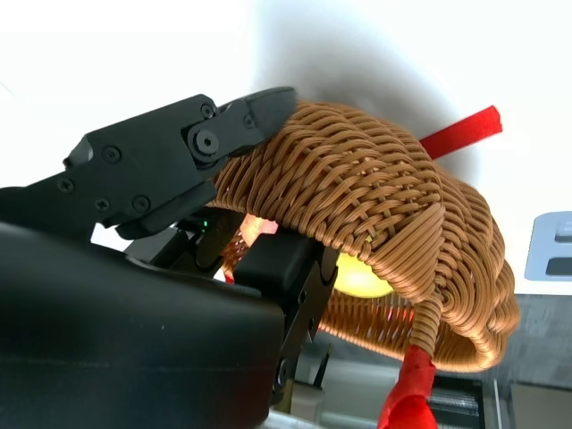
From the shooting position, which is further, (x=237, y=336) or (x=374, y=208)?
(x=374, y=208)

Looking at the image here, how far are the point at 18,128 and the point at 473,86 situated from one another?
0.371 m

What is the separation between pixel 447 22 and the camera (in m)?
0.168

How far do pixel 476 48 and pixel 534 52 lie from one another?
0.026 meters

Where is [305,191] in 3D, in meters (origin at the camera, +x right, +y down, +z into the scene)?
(0.006, -0.008, 0.118)

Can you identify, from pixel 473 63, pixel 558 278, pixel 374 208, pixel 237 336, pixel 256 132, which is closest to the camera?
pixel 237 336

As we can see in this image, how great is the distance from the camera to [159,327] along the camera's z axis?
60 millimetres

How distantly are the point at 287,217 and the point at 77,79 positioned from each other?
229 mm

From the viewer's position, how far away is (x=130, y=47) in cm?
22.1

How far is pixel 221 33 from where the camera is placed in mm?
200

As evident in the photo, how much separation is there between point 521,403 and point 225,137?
2958 millimetres

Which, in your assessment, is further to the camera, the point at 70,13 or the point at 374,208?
the point at 70,13

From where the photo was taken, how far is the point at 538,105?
7.42 inches

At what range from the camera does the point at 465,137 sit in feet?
0.703

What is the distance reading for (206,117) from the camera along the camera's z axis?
0.301 feet

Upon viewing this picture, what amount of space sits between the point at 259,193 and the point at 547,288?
1.064 ft

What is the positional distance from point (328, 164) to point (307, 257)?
0.032m

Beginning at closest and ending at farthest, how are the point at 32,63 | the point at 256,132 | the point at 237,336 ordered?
the point at 237,336
the point at 256,132
the point at 32,63

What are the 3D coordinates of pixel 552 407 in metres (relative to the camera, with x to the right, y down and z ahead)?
(1.677, 1.212, 2.212)

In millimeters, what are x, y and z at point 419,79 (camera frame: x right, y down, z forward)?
(72, -76, 193)

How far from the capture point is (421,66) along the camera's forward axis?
0.187 meters

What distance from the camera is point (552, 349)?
183.4 centimetres
